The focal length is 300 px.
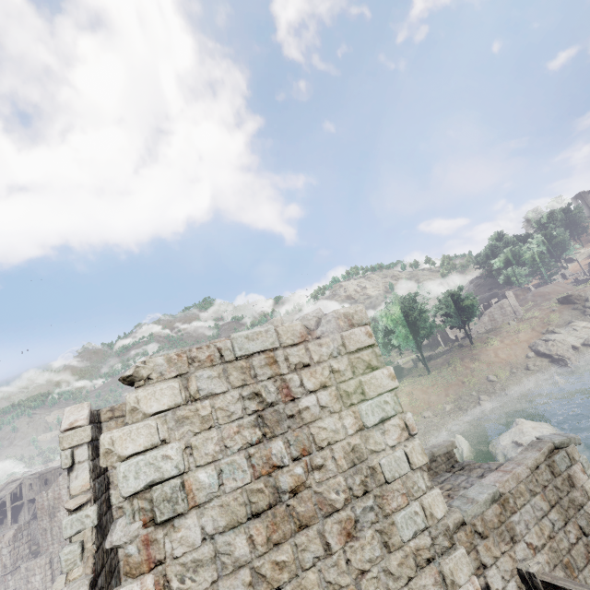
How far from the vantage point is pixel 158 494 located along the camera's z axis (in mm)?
3598

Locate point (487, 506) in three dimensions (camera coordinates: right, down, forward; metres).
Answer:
(4.17, 4.59, 6.39)

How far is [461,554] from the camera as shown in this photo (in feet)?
15.3

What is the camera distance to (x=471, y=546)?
19.6 feet

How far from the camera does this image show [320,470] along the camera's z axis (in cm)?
444

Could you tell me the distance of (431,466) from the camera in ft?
32.2

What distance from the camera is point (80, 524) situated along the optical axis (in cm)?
596

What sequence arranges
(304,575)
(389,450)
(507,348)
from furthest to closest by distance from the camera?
(507,348) → (389,450) → (304,575)

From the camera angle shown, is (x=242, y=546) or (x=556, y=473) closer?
(x=242, y=546)

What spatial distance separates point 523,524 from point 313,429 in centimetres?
597

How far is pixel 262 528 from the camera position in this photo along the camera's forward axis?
12.8ft

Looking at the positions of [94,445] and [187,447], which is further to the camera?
[94,445]

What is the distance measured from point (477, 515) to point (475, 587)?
79.9 inches

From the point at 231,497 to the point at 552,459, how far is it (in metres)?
8.43

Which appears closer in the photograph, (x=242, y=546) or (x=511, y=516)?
(x=242, y=546)

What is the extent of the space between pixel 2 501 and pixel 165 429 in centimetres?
5964

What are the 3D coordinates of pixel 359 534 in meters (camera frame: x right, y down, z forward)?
(0.93, 3.48, 4.30)

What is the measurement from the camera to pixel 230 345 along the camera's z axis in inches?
184

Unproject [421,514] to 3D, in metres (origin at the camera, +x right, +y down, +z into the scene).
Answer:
(2.01, 3.49, 4.69)

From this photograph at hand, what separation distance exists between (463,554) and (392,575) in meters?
1.33

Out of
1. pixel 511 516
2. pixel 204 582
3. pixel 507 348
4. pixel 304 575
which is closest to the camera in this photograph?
pixel 204 582

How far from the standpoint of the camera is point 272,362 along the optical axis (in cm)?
480

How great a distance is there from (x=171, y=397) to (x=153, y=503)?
3.99ft
